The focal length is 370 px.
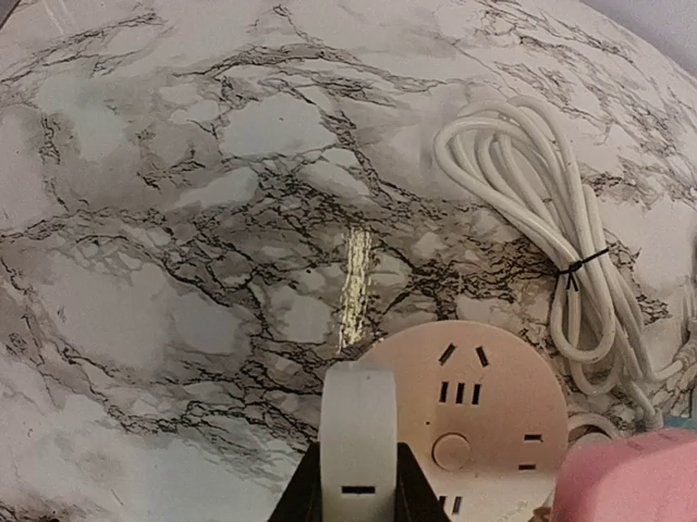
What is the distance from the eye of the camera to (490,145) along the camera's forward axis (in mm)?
185

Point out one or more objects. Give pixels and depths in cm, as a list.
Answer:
- white block (357, 424): 7.4 cm

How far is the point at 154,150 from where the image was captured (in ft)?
0.535

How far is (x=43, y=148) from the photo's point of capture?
0.499ft

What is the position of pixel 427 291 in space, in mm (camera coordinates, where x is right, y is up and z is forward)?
(34, -11, 172)

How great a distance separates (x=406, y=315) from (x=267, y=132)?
0.114 metres

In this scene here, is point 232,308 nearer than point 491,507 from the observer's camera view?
No

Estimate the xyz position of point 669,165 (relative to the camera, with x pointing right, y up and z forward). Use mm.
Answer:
(276, 90, 233)

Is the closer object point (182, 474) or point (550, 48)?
point (182, 474)

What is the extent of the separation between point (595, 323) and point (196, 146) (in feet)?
0.770

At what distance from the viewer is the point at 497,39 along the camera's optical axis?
220mm

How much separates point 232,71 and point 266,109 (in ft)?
0.117

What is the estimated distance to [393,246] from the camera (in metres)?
0.173

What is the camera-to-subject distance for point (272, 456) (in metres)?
0.145

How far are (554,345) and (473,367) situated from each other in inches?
3.25

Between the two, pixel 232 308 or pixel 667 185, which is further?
pixel 667 185

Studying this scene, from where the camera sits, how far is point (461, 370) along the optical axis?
0.421 feet

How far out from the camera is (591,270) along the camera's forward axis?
163mm
